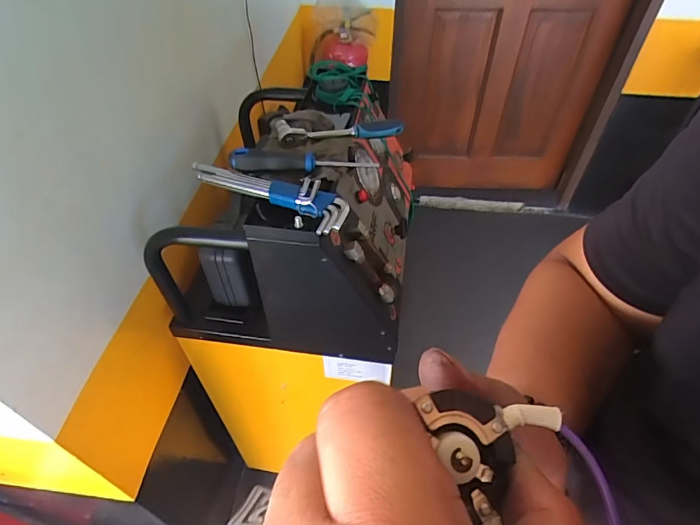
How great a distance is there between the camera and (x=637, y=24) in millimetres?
1450

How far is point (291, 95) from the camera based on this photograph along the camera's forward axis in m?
0.792

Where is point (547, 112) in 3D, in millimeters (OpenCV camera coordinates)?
(802, -612, 1756)

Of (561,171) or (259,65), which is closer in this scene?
(561,171)

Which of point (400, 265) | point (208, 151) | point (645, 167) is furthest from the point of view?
point (645, 167)

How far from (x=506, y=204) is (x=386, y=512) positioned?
2013 millimetres

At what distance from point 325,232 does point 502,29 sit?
1447 mm

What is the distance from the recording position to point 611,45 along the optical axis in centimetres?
156.8

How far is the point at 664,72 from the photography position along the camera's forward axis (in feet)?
4.632

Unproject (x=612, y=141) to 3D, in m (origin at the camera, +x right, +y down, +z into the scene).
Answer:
(1.064, -0.492, 1.753)

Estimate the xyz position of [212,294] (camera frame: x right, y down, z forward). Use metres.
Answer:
(-0.221, 0.052, 0.694)

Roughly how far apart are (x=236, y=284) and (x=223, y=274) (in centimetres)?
2.9

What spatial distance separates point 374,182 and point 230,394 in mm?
555

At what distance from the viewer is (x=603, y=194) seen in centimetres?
189.9

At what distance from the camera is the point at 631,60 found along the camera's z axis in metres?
1.514

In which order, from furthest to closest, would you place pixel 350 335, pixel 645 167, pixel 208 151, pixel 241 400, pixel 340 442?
1. pixel 645 167
2. pixel 241 400
3. pixel 208 151
4. pixel 350 335
5. pixel 340 442

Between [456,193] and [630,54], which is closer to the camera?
[630,54]

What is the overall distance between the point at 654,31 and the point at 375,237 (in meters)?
1.347

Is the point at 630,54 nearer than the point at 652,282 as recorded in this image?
No

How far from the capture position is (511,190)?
1.940 meters

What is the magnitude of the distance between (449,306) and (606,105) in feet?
3.518

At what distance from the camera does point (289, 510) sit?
9.4 cm

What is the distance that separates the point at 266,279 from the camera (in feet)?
1.856
